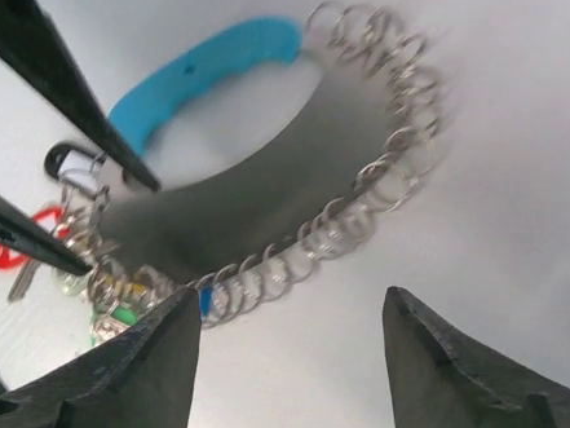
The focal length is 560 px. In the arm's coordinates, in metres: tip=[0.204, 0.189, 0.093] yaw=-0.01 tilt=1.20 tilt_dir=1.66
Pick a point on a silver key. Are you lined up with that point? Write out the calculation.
Silver key: at (23, 281)
Where the gripper would land if it went straight down: (344, 336)
Gap right in the picture ~ -0.161 m
Gap up in the picture ~ 0.031 m
Picture right, in the arm's axes = (cos(yaw), sin(yaw)) = (cos(-0.01), sin(-0.01)) = (1.000, -0.010)
Picture up, in the arm's axes = (-sin(yaw), cos(yaw)) = (0.010, 1.000)
Move = gap right * picture right + gap up * picture up = -0.161 * (1.000, -0.010) + 0.031 * (0.010, 1.000) = (-0.161, 0.033) m
New position = tip + move = (0.204, 0.189) + (-0.161, 0.033) = (0.043, 0.222) m
Length of the move = sqrt((-0.161)**2 + 0.033**2) = 0.164 m
Lined up (within 0.02 m)? 0.164 >= 0.02, so no
